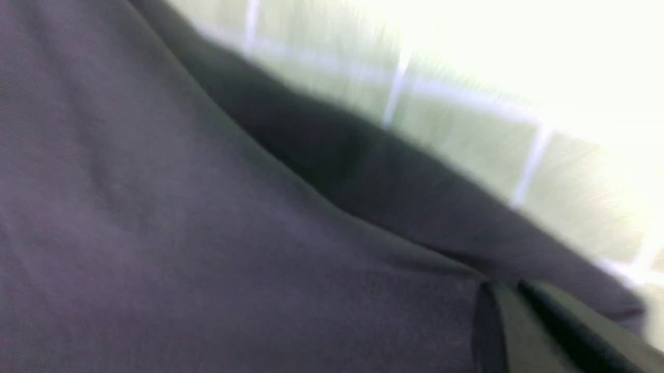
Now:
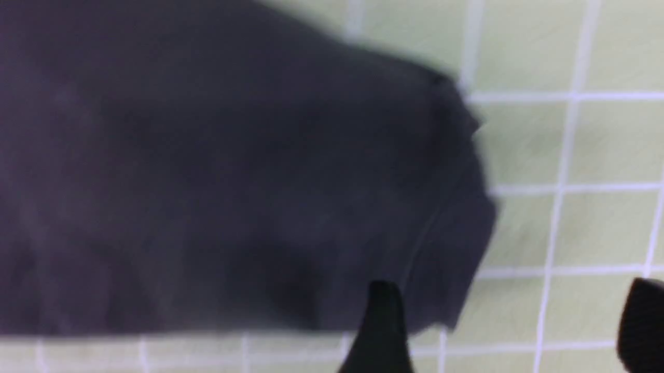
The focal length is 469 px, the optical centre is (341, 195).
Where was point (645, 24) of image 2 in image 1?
out of view
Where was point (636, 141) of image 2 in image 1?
out of view
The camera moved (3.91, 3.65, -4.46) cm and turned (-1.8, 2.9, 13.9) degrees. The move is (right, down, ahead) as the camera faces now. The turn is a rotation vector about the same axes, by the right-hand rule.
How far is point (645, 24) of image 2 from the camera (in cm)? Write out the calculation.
In image 1: out of view, so can't triangulate
Estimated depth ≈ 18.8 cm
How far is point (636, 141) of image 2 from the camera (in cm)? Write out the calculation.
In image 1: out of view, so can't triangulate
Estimated depth ≈ 20.2 cm
